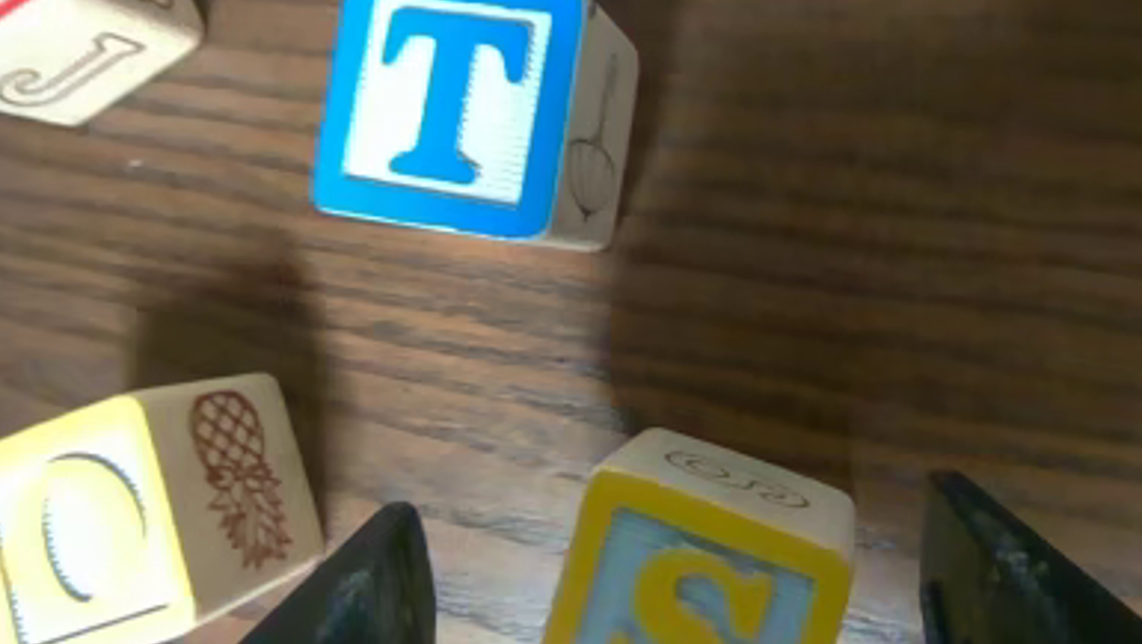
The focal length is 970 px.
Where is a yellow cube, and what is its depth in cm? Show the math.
Position in the image: (134, 511)
Edges: (95, 404), (173, 638)
Apparent span = √((173 - 95)² + (638 - 404)²) = 247 px
Real span ≈ 3.0 cm
Depth = focal length · real span / apparent span = 970 · 3.0 / 247 = 11.8 cm
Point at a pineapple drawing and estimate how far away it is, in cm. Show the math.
Position in the image: (226, 425)
Edges: (218, 393), (263, 559)
Apparent span = √((263 - 218)² + (559 - 393)²) = 172 px
Real span ≈ 2.3 cm
Depth = focal length · real span / apparent span = 970 · 2.3 / 172 = 13.0 cm
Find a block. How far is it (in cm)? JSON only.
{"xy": [28, 10], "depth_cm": 12.5}
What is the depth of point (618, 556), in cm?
10.4
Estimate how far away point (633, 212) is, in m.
0.137
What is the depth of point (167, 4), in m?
0.145
